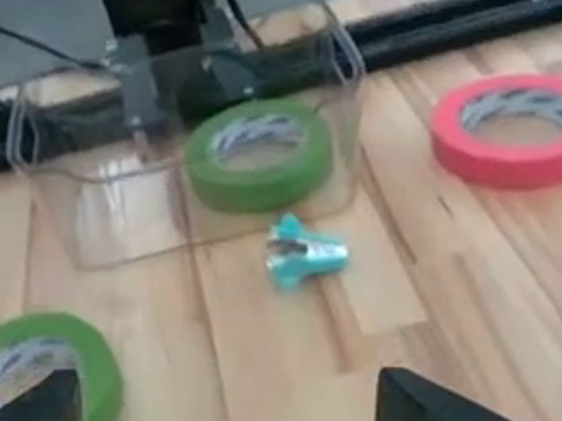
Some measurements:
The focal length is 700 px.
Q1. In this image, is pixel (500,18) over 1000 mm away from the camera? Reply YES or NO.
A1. NO.

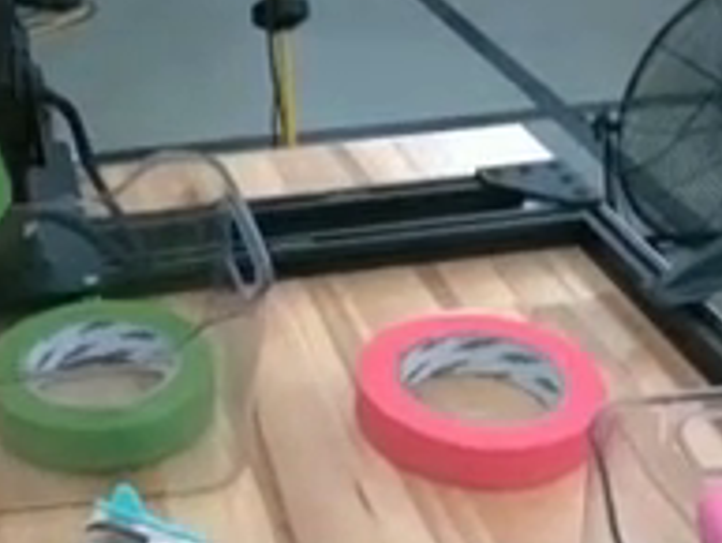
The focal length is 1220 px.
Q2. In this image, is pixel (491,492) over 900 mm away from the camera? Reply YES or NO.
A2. NO.

